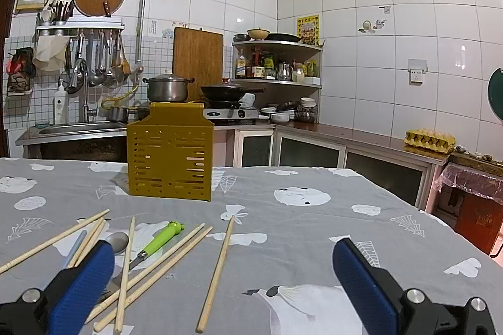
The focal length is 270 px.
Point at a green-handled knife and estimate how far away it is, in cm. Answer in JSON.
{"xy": [159, 239], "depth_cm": 31.2}
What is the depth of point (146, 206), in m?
0.420
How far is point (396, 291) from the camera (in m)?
0.065
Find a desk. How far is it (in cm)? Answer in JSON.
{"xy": [307, 224], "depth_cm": 38.1}
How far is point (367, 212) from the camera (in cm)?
41.8
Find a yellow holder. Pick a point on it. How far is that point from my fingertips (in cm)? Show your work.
Where the fingertips would meet: pixel (224, 235), depth ~ 12.9 cm
Yellow holder: pixel (170, 160), depth ~ 45.2 cm
Forward = object depth - fingertip depth = 45.2 - 12.9 = 32.3 cm
Right of the fingertips ~ -9.0 cm
Down from the fingertips ~ -4.0 cm
Straight-line distance = sqrt(forward**2 + right**2 + down**2) = sqrt(32.3**2 + (-9.0)**2 + (-4.0)**2) = 33.8 cm
